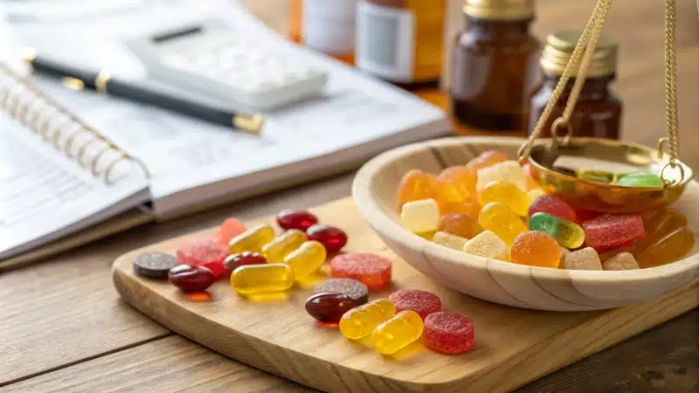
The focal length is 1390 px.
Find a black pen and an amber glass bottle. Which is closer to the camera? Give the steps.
Black pen: pixel (140, 93), depth ≈ 70.2 cm
Amber glass bottle: pixel (591, 94), depth ≈ 61.9 cm
Depths: 61.9 < 70.2
Closer to the camera: amber glass bottle
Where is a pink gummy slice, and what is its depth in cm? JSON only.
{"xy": [613, 230], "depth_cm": 51.8}
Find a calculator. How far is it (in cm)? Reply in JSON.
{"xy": [229, 65], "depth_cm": 72.2}
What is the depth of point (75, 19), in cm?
84.7
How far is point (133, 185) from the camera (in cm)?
59.3
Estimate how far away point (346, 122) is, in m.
0.686
